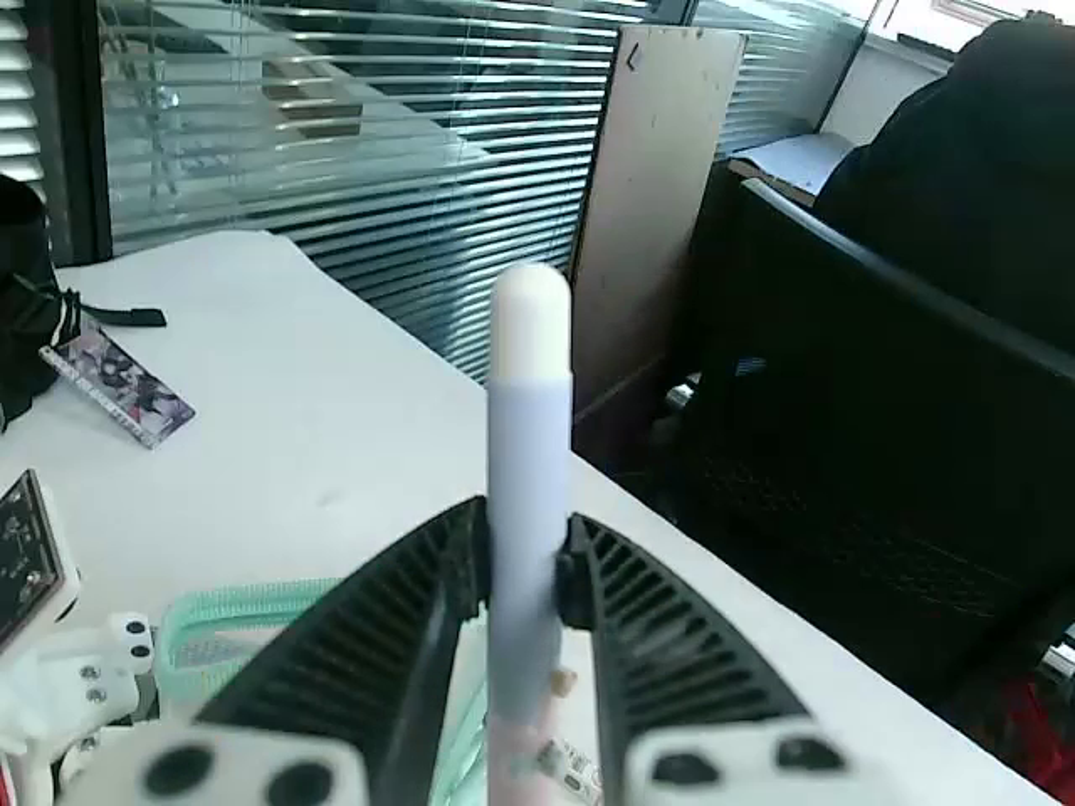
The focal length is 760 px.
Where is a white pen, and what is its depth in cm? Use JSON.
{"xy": [529, 437], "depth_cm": 11.8}
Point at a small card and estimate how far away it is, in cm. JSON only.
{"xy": [116, 383], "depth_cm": 53.4}
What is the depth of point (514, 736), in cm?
12.3
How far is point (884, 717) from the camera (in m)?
0.509
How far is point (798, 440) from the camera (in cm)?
77.8
